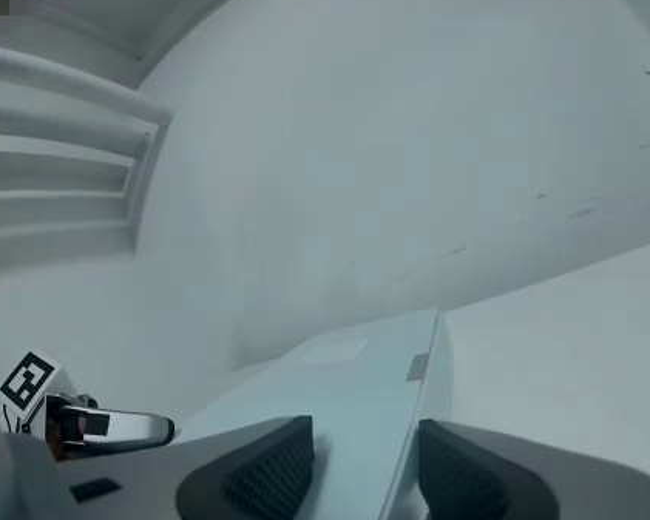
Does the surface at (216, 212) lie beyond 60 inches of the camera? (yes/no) no
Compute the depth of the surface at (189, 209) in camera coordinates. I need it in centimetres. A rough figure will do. approximately 88 centimetres
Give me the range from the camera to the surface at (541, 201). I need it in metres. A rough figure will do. approximately 0.47 metres
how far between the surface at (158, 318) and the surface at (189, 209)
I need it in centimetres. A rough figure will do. approximately 59 centimetres
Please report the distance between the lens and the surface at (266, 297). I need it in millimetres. approximately 788 millimetres
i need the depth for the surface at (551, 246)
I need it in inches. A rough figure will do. approximately 18 inches
